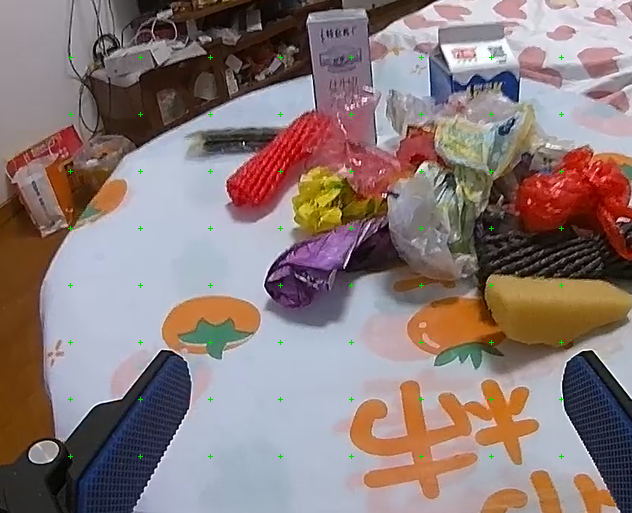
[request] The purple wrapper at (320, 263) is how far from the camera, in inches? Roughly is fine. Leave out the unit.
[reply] 11
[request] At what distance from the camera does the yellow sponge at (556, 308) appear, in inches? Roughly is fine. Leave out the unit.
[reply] 8
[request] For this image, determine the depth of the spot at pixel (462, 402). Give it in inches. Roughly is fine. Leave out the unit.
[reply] 8
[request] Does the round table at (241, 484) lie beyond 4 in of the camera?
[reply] Yes
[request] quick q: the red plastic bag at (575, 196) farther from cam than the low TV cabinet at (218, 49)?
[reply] No
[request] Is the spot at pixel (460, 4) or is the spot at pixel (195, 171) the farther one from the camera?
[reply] spot at pixel (460, 4)
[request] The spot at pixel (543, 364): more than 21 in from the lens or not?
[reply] No
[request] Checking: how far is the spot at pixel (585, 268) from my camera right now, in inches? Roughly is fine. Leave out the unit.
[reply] 9
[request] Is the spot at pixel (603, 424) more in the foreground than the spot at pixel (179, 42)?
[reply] Yes
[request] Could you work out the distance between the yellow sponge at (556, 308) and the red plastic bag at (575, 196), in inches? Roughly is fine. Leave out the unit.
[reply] 3
